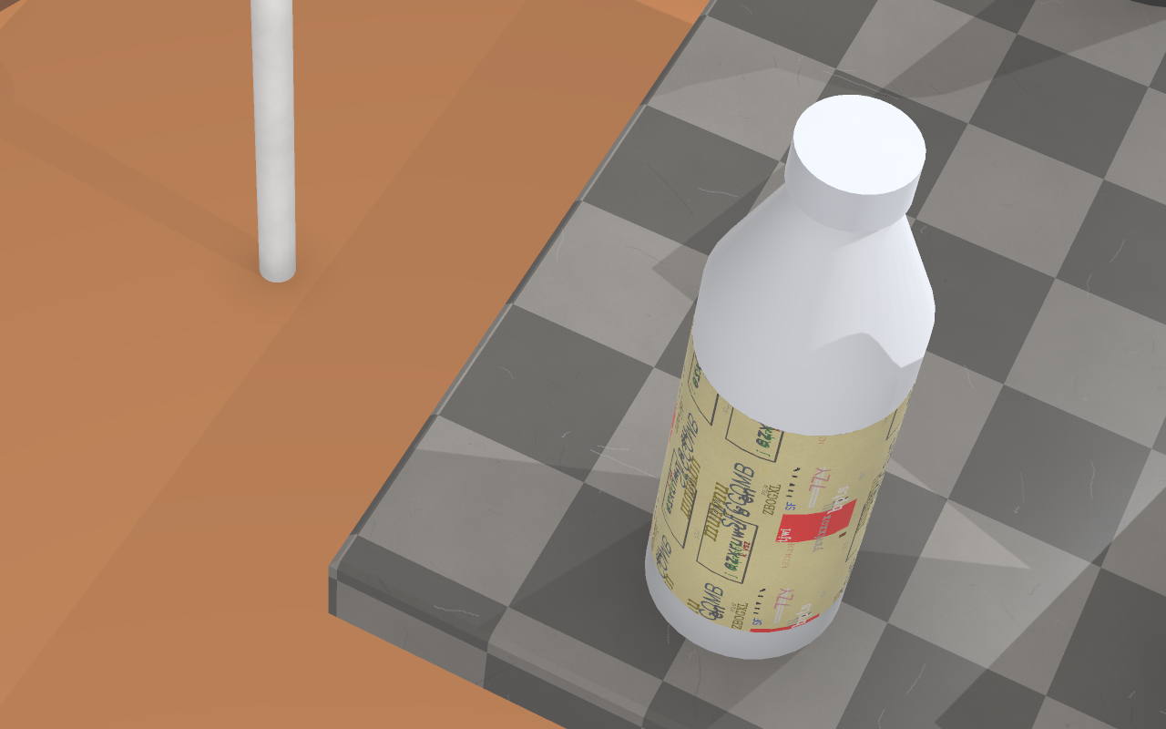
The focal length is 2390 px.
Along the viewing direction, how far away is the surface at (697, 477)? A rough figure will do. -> roughly 24in
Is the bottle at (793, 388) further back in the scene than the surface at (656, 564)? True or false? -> false
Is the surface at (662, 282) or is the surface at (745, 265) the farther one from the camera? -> the surface at (662, 282)
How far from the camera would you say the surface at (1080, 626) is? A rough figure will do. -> roughly 27in
